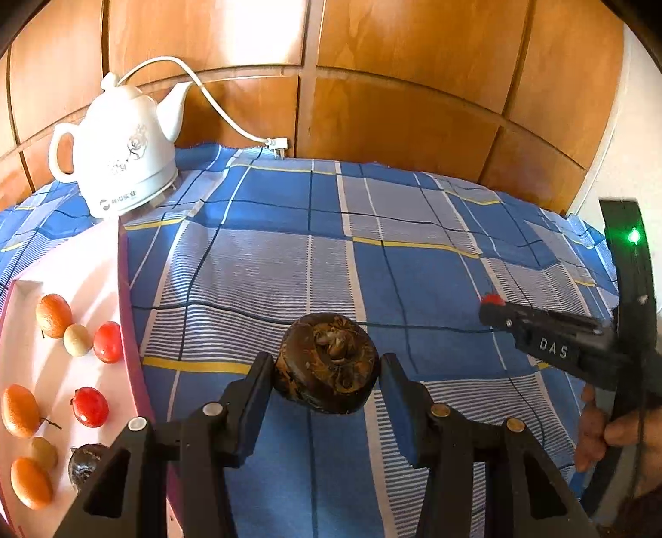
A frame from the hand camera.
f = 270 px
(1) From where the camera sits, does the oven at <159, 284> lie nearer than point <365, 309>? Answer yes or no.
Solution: I can't find the oven in this picture.
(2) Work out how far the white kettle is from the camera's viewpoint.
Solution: 21.5 cm
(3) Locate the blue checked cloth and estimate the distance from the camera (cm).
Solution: <371, 256>, 26.1 cm
